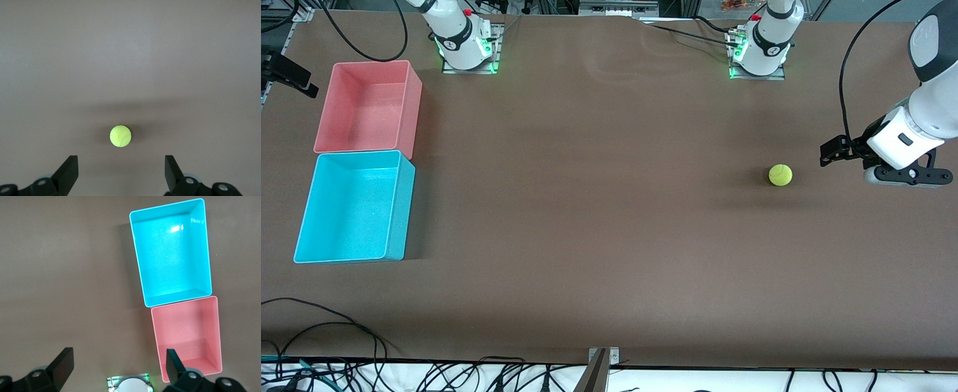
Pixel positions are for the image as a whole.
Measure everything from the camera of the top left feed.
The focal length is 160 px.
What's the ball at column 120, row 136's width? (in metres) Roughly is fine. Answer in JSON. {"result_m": 0.07}
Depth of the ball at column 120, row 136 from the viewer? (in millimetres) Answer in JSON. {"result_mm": 468}
